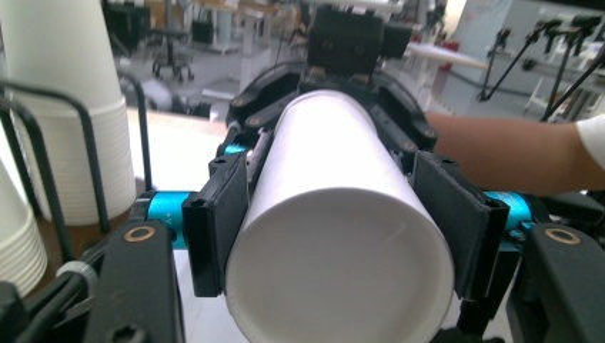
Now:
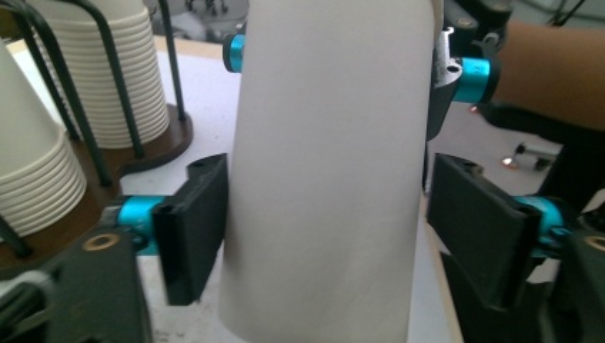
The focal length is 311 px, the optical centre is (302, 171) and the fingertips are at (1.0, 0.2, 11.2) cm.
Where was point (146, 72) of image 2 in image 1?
[119, 153]
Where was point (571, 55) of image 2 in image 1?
[480, 138]
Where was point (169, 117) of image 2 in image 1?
[137, 192]
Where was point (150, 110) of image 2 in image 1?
[120, 187]
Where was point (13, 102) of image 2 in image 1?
out of view
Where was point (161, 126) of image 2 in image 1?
[129, 200]
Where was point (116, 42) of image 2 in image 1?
[94, 129]
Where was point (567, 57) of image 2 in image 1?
[477, 141]
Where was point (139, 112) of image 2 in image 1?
[109, 189]
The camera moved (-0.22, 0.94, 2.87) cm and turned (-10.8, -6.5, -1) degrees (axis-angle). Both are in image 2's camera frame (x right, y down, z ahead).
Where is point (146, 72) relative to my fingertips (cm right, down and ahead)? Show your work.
Match in image 1: (119, 153)
Lens distortion: small
Without the rotation = (119, 153) rotated by (10.8, 6.5, 1) degrees = (160, 93)
Shift in y = 93 - 72 = 21 px
Pixels from centre = 93 - 171 = -78 px
Depth = (focal length * move down - pixels from centre * move ahead) / shift = (311 * 0.94 - (-78) * 2.87) / 21 = (292.34 - (-223.86)) / 21 = 516.2 / 21 = 24.6 cm
Right of the camera ~ -12.5 cm
Down from the camera ~ -7.9 cm
Offset = (right, down, depth) - fingertips = (-12.5, -7.9, 24.6) - (1.0, 0.2, 11.2) = (-13.5, -8.1, 13.4) cm
Between the fingers? no
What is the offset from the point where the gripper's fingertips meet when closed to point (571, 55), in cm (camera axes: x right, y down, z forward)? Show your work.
Match in image 1: (480, 138)
Lens distortion: small
Without the rotation = (480, 138) rotated by (10.8, 6.5, 1) degrees = (540, 75)
Shift in x = 540 - 571 = -31 px
Pixels from centre = 540 - 302 = 238 px
Depth = (focal length * move right - pixels from centre * move ahead) / shift = (311 * (-0.22) - 238 * 2.87) / (-31) = (-68.42 - 683.06) / (-31) = -751.48 / (-31) = 24.2 cm
Right of the camera ~ 21.1 cm
Down from the camera ~ -9.2 cm
Offset = (right, down, depth) - fingertips = (21.1, -9.2, 24.2) - (1.0, 0.2, 11.2) = (20.1, -9.4, 13.0) cm
Between the fingers? no
